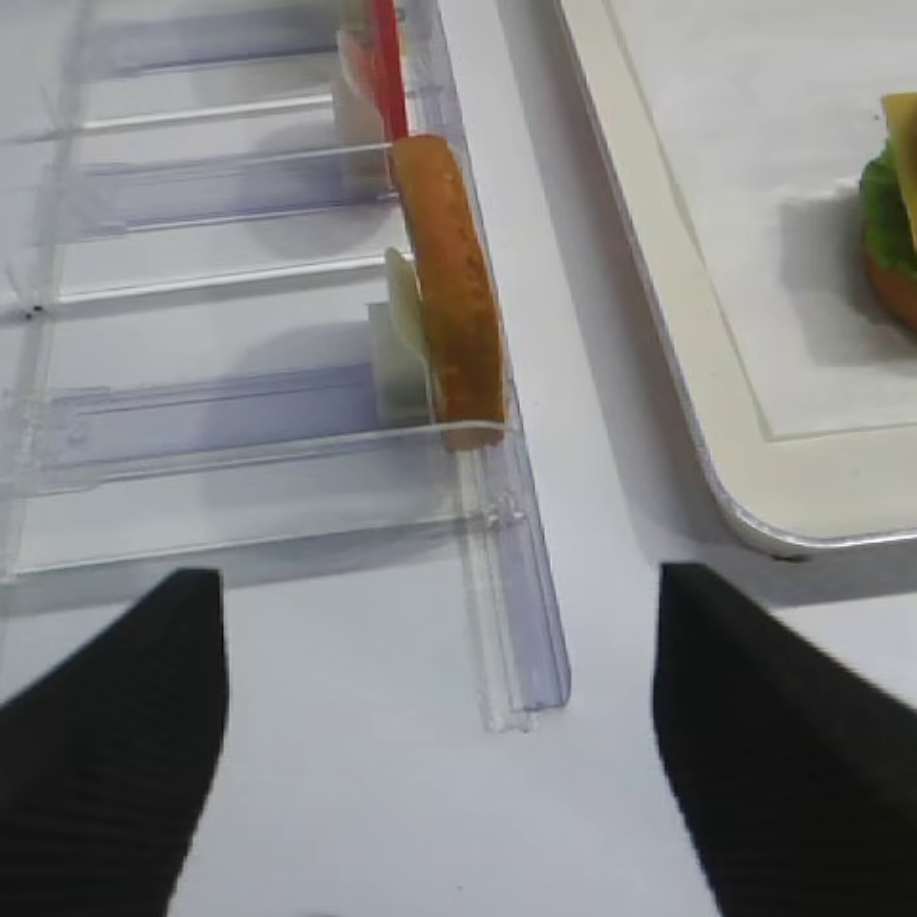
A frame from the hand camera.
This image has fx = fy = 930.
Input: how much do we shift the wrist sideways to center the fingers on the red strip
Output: Close to 1.4 centimetres to the left.
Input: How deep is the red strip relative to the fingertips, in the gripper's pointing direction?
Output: Approximately 25.2 centimetres.
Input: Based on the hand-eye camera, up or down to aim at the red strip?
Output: Up.
